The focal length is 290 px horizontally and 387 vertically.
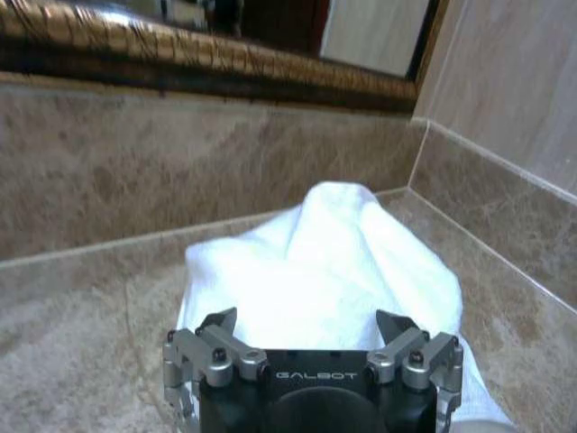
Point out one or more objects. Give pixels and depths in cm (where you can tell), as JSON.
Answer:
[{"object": "white towel", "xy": [325, 271]}, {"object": "backsplash", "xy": [180, 172], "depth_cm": 29.8}, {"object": "bench", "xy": [80, 362], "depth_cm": 21.0}, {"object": "side wall", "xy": [505, 118], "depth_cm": 52.1}]

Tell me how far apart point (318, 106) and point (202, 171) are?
17.0 centimetres

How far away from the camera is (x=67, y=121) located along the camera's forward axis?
0.227 meters

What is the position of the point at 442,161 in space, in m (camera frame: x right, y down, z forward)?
(0.300, -0.090, 0.591)

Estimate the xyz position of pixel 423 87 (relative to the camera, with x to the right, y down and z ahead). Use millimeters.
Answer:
(243, -186, 547)

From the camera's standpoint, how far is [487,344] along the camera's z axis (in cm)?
35.2

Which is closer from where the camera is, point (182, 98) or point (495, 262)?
point (182, 98)

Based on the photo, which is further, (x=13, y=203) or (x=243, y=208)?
(x=243, y=208)

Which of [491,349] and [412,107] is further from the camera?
[412,107]

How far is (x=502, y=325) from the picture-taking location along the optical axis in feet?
1.272

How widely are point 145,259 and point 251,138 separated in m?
0.147

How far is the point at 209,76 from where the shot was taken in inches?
10.85

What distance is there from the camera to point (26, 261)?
24.8cm

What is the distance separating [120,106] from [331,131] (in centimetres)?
25.7

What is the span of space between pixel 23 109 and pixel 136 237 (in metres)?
0.121

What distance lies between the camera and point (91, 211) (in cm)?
26.2

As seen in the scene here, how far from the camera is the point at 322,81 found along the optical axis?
360mm

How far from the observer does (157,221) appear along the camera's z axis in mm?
306
